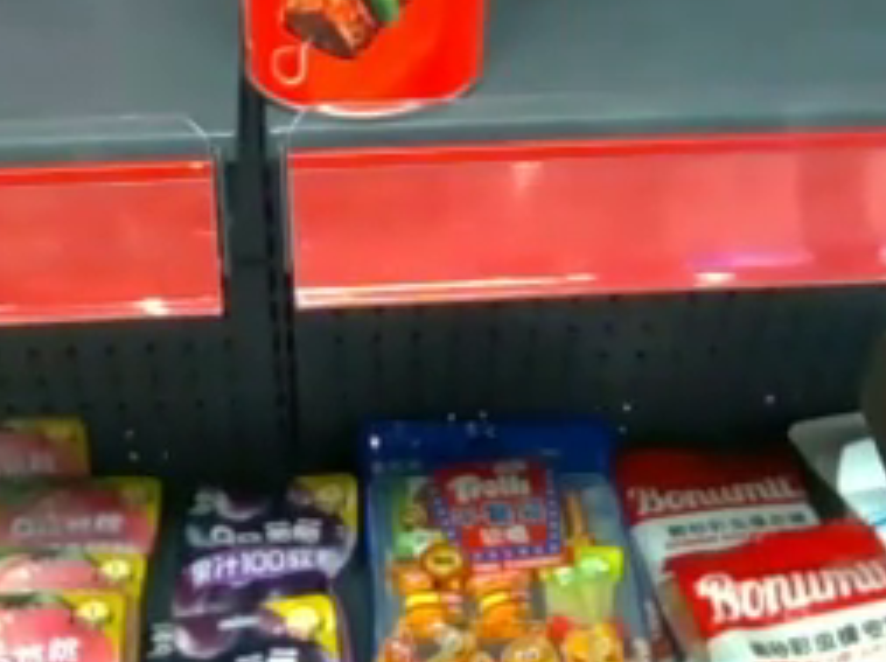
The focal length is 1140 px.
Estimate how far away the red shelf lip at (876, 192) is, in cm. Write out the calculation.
Actual size ~ 3.9 cm
Endpoints: (874, 130), (881, 281)
Size in pixels = sqrt((881 - 874)**2 + (281 - 130)**2) = 151 px
Depth = focal length * actual size / size in pixels = 1140 * 3.9 / 151 = 29.4 cm
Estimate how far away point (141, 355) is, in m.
0.706
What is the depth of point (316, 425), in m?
0.759
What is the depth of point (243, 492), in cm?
74.1
